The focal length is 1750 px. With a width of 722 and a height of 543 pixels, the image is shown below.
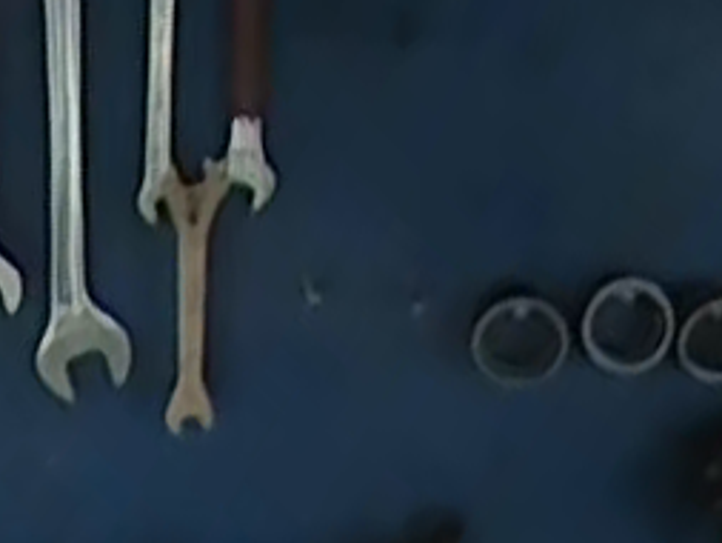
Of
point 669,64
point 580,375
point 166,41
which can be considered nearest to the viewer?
point 166,41

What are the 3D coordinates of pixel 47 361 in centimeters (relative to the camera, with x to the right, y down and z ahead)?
(-13.5, 3.9, 74.7)

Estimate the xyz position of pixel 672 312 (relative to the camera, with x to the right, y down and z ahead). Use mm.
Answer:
(136, 18, 785)

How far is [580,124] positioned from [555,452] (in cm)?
29.4

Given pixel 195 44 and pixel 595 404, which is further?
pixel 595 404

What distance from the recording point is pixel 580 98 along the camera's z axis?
1.061 meters

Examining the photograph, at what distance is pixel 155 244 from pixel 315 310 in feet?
0.291

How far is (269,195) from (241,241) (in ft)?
0.092

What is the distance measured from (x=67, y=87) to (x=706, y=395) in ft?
1.012

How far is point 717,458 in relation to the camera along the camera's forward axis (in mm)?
805

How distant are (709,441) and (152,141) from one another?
0.283 m

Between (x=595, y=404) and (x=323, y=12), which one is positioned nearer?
(x=323, y=12)

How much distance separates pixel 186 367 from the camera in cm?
74.7

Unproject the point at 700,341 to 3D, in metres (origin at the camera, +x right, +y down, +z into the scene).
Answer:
(0.147, 0.031, 0.783)

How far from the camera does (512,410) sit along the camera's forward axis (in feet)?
2.689

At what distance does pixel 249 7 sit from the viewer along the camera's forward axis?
2.389 feet

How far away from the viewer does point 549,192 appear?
1.176m

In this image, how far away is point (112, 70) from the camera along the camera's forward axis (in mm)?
718

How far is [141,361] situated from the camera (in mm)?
755

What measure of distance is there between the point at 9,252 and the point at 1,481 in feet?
0.384

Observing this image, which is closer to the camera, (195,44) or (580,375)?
(195,44)

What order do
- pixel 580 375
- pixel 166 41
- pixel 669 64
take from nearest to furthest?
pixel 166 41
pixel 580 375
pixel 669 64

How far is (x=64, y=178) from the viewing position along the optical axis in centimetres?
72.5
